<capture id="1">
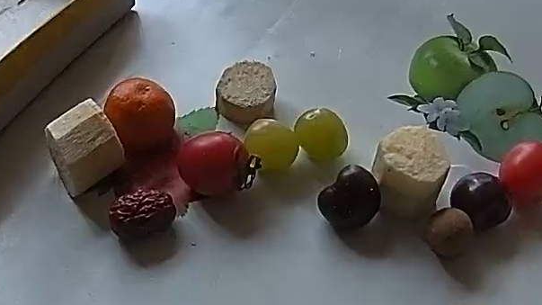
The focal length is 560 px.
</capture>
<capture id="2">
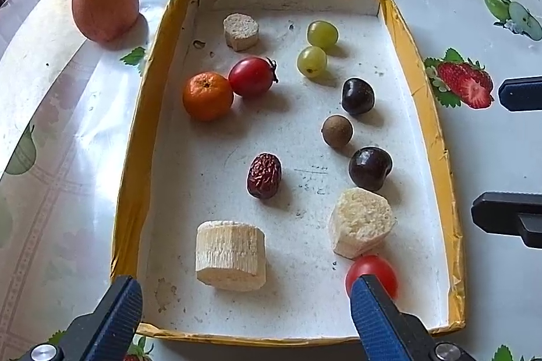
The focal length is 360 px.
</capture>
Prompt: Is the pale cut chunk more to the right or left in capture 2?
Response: right

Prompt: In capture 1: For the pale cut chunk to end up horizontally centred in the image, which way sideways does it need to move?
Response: right

